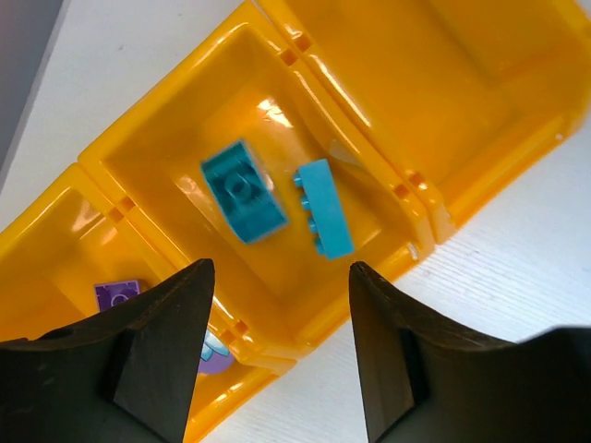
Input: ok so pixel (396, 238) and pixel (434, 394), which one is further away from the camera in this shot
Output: pixel (396, 238)
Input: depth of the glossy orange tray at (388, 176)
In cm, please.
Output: 18.5 centimetres
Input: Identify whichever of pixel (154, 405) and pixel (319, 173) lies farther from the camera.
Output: pixel (319, 173)
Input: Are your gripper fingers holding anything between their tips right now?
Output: No, nothing.
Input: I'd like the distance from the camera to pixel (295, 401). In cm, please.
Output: 28.6 centimetres
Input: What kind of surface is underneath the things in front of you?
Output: A whitish, flat tabletop.
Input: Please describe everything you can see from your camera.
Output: Three shiny orange-yellow bins sit side by side on a pale surface, seen from above. The middle bin holds two teal blocks, another holds a couple of purple pieces, and the part of the third that I can see looks empty. The two dark fingers of my gripper reach in from the bottom of the view.
